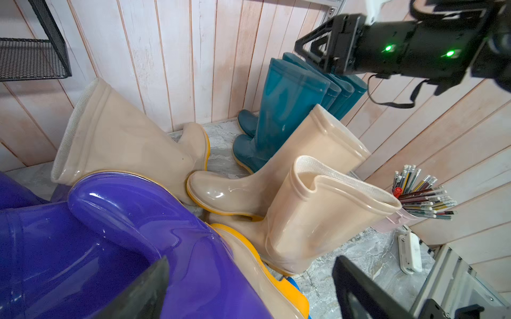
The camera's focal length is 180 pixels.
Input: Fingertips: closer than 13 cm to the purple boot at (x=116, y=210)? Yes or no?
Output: no
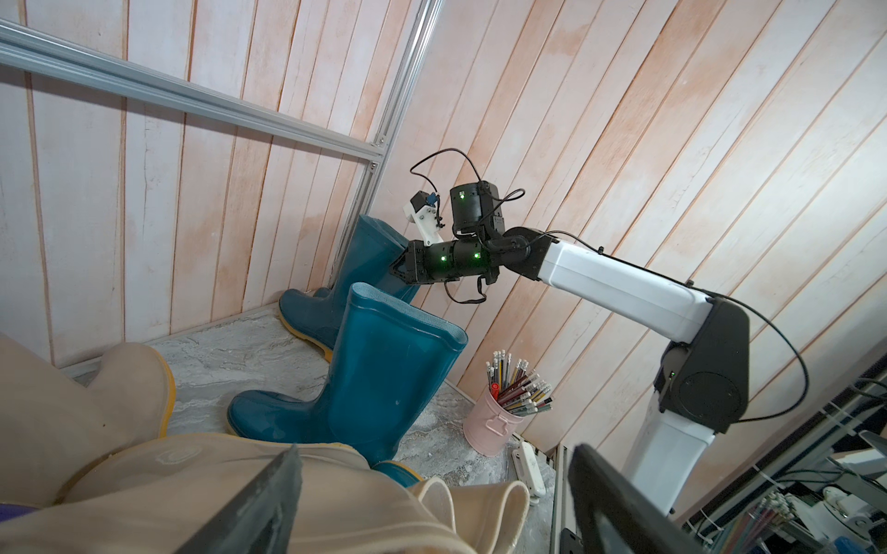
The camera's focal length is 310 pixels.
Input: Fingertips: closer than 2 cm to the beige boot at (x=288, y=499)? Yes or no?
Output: no
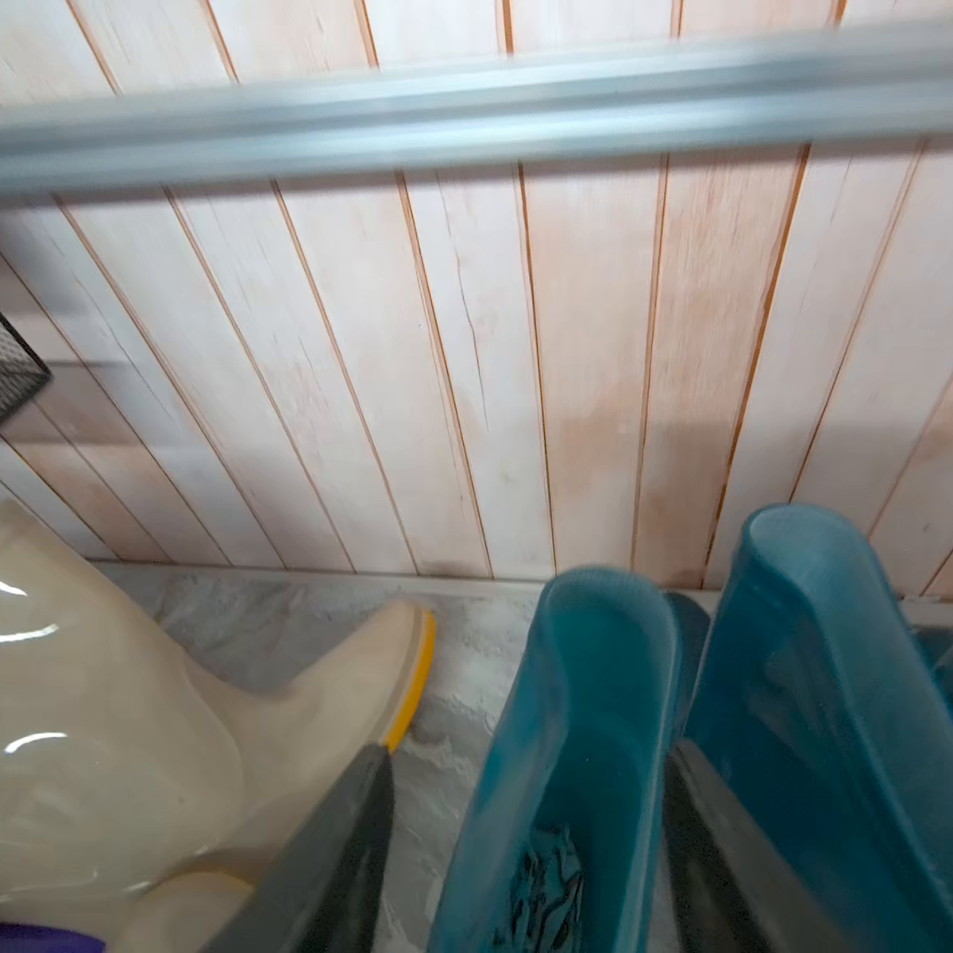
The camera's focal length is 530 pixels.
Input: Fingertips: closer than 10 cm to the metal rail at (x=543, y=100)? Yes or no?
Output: no
